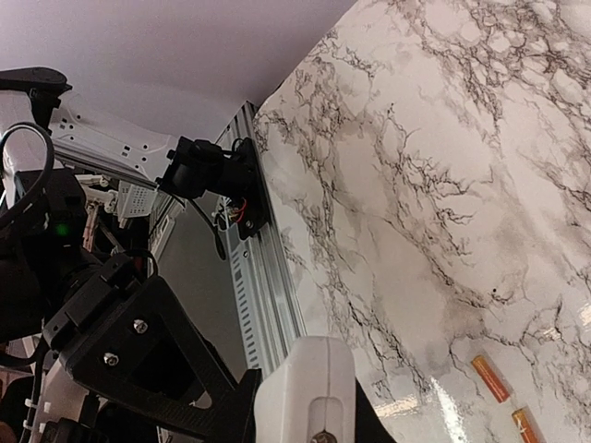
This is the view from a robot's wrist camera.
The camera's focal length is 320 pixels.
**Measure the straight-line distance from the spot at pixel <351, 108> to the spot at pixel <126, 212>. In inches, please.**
About 32.7 inches apart.

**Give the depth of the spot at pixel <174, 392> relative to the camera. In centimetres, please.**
14.1 centimetres.

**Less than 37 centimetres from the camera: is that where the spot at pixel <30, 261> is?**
Yes

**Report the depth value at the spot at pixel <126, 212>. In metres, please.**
The spot at pixel <126, 212> sits about 0.947 metres away.

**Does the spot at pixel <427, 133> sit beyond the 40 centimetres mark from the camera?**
No

